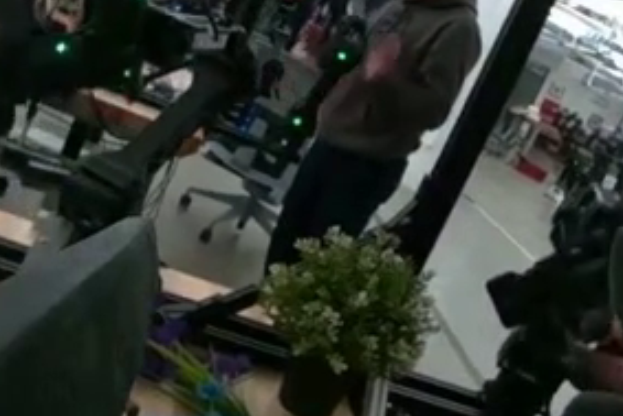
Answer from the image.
(1) So how far away from us is the bushy plant at [346, 302] in this picture, in inches? Format: JSON
Solution: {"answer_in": 29}
(2) Does the bushy plant at [346, 302] surpass 20 inches in width? Format: JSON
Solution: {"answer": false}
